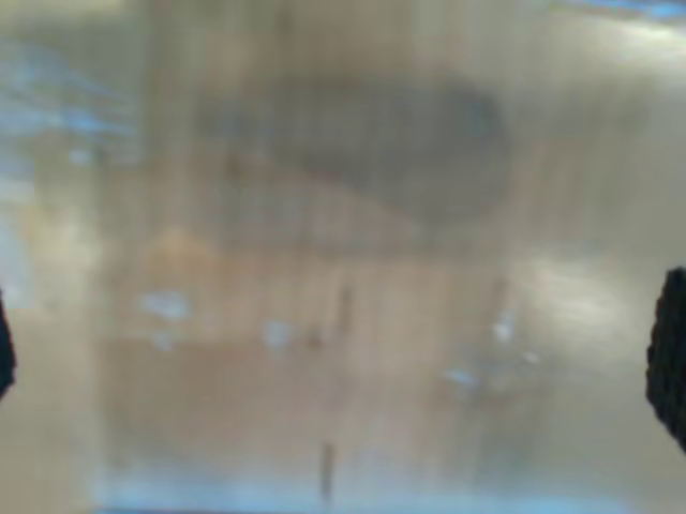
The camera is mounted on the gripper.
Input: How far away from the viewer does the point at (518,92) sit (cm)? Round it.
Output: 11 cm
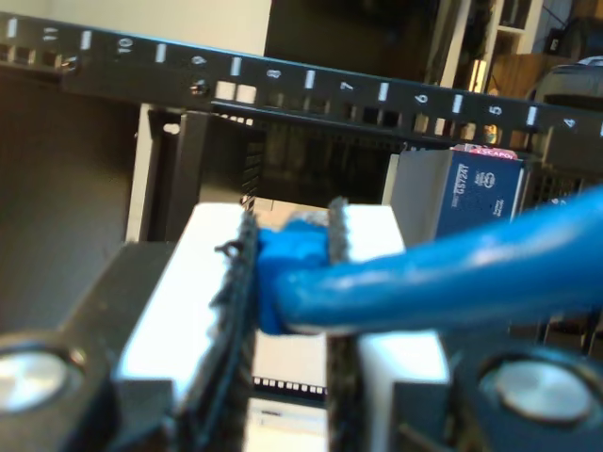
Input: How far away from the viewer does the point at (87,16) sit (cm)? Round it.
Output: 176 cm
